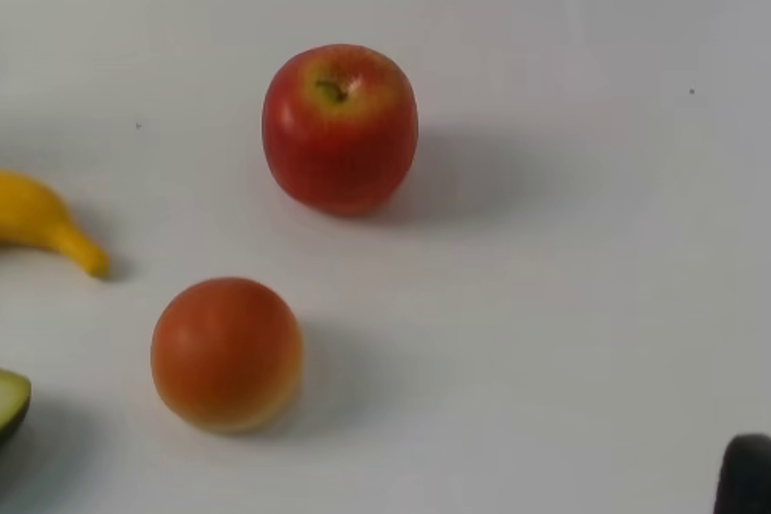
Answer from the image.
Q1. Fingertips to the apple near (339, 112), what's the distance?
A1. That's about 13.3 in.

